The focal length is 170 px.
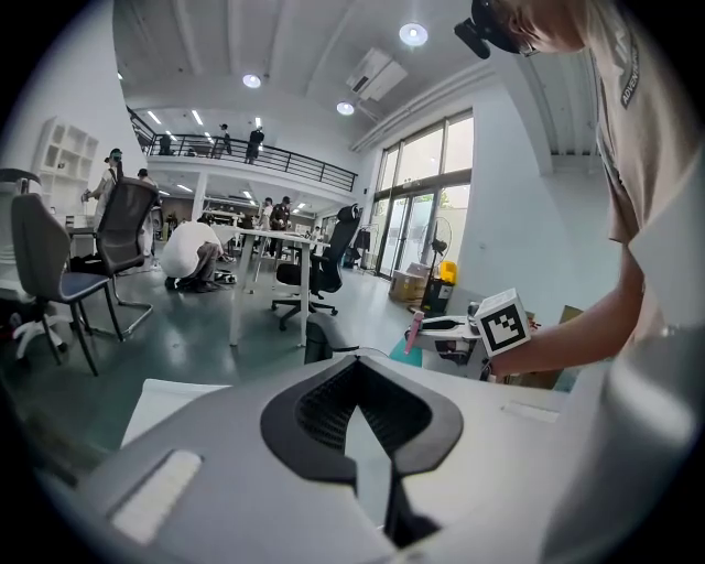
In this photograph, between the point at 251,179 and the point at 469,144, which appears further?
the point at 251,179

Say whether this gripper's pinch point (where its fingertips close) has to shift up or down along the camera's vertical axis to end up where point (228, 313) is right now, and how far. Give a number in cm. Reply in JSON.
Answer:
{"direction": "down", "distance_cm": 24.5}

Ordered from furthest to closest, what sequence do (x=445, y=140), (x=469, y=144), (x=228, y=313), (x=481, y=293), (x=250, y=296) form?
(x=445, y=140) → (x=469, y=144) → (x=481, y=293) → (x=250, y=296) → (x=228, y=313)

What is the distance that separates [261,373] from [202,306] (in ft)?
3.341

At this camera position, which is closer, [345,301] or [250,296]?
[250,296]

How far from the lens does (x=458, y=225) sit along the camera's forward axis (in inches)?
108.90

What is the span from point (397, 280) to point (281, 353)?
2395 mm

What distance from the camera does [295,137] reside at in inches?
173.72

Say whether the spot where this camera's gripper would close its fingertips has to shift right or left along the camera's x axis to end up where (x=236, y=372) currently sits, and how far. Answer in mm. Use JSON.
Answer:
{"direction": "left", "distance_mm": 649}

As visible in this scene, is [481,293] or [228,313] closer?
[228,313]

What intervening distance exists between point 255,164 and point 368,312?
5.594 m

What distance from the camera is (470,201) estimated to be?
2281 millimetres

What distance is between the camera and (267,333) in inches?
45.20

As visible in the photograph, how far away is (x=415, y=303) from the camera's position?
2.783 metres

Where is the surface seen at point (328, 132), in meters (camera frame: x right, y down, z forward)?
(-0.901, -5.175, 4.701)

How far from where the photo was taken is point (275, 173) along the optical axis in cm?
437.2

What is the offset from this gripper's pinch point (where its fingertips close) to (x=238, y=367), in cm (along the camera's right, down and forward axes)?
(-66.1, 44.2, 65.3)

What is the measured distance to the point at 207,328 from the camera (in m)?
0.969

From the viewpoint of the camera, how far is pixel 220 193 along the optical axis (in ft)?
16.988

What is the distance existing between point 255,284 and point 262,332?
0.464m

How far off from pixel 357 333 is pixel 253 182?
5551mm

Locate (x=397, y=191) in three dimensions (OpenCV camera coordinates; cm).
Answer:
(118.5, -246.6, 424.3)

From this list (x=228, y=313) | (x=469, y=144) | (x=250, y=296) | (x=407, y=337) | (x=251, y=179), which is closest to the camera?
(x=407, y=337)

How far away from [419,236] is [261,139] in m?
5.611

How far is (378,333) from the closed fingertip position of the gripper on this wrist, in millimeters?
1541

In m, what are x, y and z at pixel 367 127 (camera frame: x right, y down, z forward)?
(0.473, -5.603, 4.839)

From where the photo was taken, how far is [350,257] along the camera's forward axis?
17.530ft
